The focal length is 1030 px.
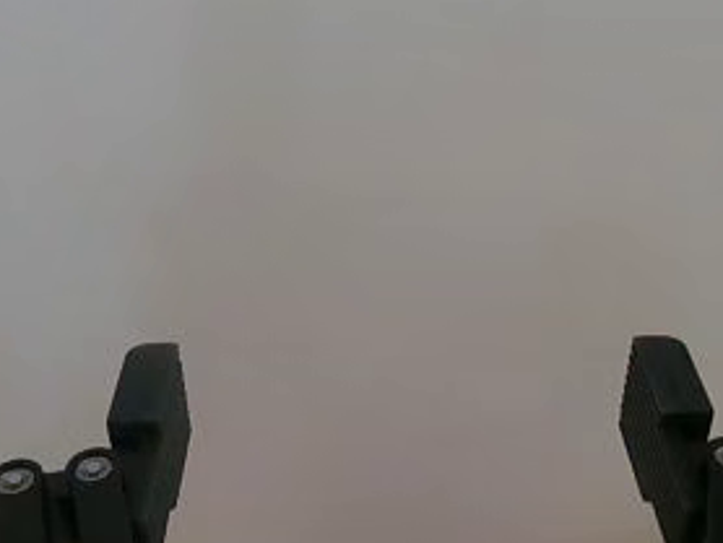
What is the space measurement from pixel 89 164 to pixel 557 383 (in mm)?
247

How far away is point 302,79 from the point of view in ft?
1.286

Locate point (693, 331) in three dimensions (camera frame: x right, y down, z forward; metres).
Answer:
(0.171, 0.031, 0.524)

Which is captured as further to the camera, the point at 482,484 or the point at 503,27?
the point at 482,484

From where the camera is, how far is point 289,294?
411 millimetres

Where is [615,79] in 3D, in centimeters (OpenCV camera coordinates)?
(11.3, -8.5, 45.6)

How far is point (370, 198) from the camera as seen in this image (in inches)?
16.51

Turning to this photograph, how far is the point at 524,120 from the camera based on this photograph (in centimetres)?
44.2

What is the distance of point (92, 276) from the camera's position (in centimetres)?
37.0

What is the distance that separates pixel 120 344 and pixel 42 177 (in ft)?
0.222

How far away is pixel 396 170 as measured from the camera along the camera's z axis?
1.384 feet

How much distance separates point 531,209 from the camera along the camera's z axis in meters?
0.458

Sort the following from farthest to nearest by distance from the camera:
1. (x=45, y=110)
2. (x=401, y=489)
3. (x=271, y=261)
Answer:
(x=401, y=489) → (x=271, y=261) → (x=45, y=110)

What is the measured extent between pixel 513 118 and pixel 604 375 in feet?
0.475

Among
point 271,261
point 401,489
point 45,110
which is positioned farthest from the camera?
point 401,489

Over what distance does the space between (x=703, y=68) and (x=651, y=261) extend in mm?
94

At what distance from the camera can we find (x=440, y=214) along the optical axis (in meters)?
0.436

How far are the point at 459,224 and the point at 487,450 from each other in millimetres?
112

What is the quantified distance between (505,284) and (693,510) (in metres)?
0.316

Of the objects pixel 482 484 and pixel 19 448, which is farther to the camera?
pixel 482 484

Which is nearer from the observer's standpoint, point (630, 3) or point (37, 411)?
point (37, 411)

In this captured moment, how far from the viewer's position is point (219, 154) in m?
0.384

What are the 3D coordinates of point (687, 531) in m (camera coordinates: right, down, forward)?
(0.048, 0.038, 0.148)
